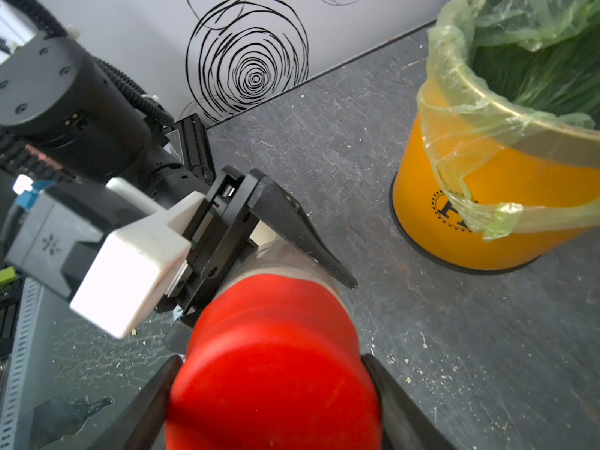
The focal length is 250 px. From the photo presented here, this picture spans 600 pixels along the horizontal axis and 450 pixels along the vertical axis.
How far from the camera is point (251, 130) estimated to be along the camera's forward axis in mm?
606

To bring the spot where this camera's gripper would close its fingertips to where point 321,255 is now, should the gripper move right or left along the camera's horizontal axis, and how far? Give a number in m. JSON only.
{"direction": "right", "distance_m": 0.022}

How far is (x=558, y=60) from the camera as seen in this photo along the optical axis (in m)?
0.335

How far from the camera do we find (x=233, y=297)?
9.1cm

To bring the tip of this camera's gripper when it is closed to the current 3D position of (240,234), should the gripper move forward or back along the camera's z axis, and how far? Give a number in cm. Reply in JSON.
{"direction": "forward", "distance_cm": 6.3}

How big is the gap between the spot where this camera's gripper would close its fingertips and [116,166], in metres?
0.147

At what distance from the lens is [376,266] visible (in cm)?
43.7

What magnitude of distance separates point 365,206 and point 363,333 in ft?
0.680

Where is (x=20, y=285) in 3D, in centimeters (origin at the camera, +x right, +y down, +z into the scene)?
(-66.4, 13.6, 52.3)

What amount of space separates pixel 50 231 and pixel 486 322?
1.572 ft

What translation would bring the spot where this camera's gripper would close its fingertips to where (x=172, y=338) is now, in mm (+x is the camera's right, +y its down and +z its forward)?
(-66, 13, 48)

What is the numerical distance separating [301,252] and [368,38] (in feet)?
2.425

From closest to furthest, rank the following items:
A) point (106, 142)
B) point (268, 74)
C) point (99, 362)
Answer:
point (106, 142) < point (99, 362) < point (268, 74)

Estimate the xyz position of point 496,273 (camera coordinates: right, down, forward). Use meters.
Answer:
(0.287, 0.067, 0.409)

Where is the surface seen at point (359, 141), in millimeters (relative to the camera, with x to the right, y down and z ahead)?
(120, -163, 542)

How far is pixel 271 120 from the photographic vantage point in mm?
607

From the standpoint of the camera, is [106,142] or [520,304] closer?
[106,142]

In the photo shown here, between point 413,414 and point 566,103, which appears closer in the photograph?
point 413,414

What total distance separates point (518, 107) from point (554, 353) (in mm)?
329

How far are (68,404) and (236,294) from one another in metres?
0.577

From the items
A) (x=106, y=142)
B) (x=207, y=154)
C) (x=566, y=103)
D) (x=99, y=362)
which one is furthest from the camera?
(x=207, y=154)

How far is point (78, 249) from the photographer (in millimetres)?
70

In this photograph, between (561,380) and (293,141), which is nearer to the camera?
(561,380)

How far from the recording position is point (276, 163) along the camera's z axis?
55.4 cm

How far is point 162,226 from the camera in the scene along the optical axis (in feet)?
0.306

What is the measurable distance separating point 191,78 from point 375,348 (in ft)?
2.173

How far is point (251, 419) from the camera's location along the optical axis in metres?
0.070
